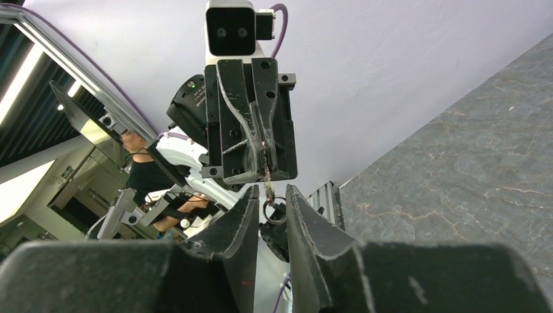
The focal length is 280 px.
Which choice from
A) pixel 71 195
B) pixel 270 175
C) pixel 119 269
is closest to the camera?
pixel 119 269

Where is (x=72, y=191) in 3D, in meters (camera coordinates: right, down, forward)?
(-3.425, 0.571, 4.723)

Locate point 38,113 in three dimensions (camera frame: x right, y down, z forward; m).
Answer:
(-2.898, -0.544, 3.410)

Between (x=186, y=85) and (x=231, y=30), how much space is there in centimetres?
9.8

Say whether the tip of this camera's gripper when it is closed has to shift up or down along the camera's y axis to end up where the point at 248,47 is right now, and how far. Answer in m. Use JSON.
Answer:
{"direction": "up", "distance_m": 0.118}

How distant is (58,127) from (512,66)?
499.5 centimetres

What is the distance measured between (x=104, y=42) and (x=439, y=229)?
0.873m

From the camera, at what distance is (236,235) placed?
0.268 feet

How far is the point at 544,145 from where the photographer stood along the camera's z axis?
1.282 feet

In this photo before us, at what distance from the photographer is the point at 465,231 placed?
1.260 feet

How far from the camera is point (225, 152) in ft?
0.707

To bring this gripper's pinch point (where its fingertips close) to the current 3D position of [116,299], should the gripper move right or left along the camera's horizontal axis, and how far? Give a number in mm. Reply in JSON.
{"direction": "left", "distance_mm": 16}

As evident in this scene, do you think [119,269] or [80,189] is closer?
[119,269]

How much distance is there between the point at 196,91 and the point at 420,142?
1.705ft

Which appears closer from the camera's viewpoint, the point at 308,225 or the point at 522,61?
the point at 308,225

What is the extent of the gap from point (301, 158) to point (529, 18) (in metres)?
0.611

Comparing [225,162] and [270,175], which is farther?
[225,162]

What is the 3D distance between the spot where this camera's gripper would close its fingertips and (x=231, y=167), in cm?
7.8

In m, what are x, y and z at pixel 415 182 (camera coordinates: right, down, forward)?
(0.270, 0.048, 0.541)

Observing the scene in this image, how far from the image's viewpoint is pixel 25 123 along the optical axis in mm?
3348

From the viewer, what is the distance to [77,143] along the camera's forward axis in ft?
14.522

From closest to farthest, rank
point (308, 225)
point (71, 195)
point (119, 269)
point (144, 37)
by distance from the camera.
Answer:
point (119, 269)
point (308, 225)
point (144, 37)
point (71, 195)

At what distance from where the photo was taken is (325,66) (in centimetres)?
70.7

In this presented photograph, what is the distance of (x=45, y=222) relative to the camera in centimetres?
451.2

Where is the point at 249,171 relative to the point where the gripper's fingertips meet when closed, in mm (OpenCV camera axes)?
(-15, -9, 27)

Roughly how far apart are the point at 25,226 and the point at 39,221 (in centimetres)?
18.6

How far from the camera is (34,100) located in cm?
318.8
